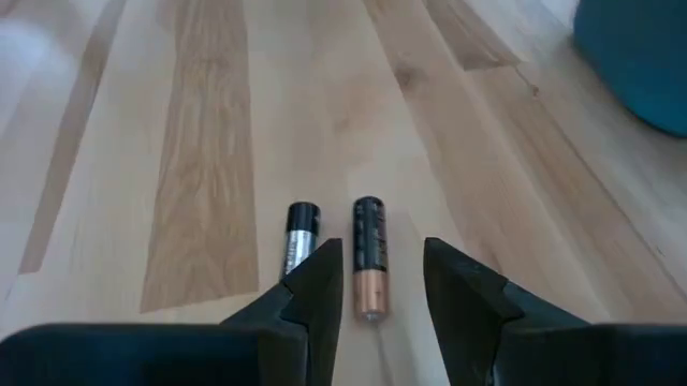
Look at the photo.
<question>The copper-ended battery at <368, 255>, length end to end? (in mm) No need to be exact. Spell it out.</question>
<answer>Fifty-one millimetres.</answer>
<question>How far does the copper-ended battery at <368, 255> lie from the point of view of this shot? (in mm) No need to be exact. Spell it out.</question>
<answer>One hundred thirty-seven millimetres.</answer>
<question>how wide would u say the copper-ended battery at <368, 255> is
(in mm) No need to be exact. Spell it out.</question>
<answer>Thirteen millimetres.</answer>
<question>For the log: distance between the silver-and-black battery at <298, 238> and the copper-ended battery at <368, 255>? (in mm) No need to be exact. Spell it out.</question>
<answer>Twenty-eight millimetres.</answer>
